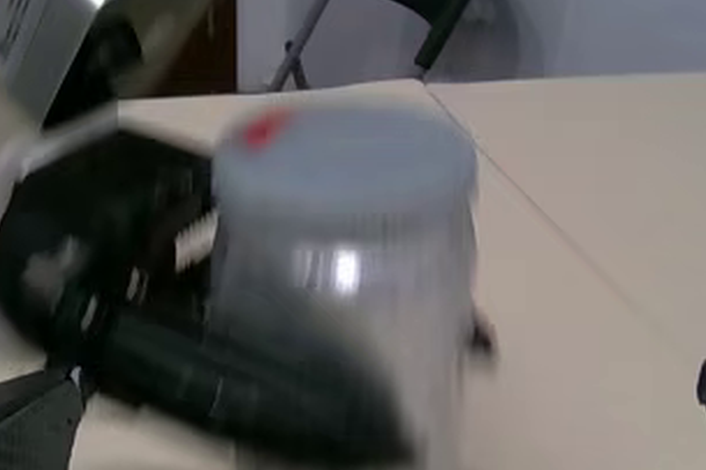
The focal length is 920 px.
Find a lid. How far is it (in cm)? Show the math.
Pixel: (348, 167)
Edges: (214, 166), (475, 166)
Apparent size = 475 - 214 = 261 px
Real size: about 4.9 cm
Distance from the camera = focal length * real size / apparent size = 920 * 4.9 / 261 = 17.3 cm
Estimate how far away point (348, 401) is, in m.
0.166
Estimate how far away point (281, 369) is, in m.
0.168
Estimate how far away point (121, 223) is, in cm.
18.9
